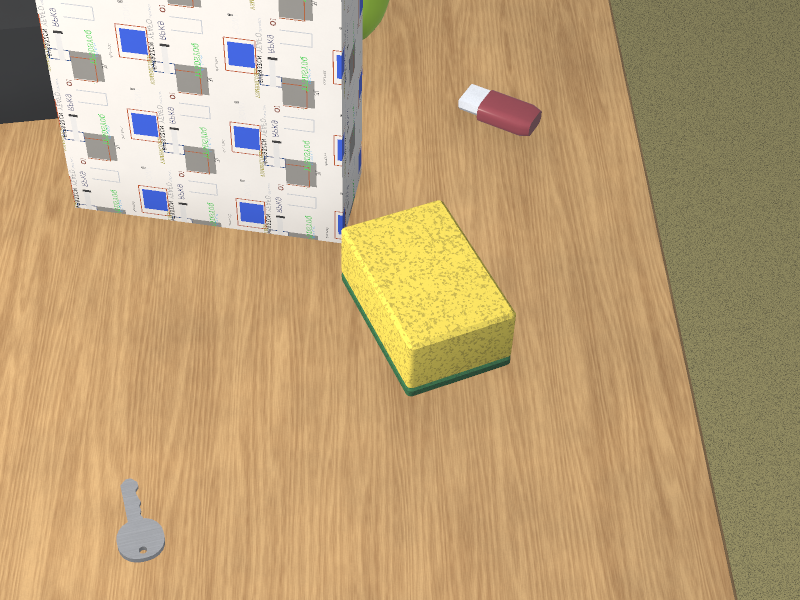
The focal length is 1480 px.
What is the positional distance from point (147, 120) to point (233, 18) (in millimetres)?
92

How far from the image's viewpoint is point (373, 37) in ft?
3.200

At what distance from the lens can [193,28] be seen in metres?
0.749

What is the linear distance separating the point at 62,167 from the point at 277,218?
0.469ft

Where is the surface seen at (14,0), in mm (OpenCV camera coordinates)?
(-228, -177, 877)

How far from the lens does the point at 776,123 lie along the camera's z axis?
2.294m

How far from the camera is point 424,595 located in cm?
69.5

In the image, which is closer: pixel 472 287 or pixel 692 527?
pixel 692 527

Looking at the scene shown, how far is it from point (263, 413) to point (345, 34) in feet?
0.650

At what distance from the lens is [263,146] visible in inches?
31.53

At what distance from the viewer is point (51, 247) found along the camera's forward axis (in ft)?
2.756

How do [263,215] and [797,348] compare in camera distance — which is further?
[797,348]

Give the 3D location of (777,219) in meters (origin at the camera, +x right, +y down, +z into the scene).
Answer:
(0.549, -0.117, 2.152)

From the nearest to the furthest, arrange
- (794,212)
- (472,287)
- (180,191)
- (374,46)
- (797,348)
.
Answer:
(472,287)
(180,191)
(374,46)
(797,348)
(794,212)

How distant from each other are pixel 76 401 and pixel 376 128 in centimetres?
26.6

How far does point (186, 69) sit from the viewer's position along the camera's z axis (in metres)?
0.770

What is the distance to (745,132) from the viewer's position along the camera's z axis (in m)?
2.278
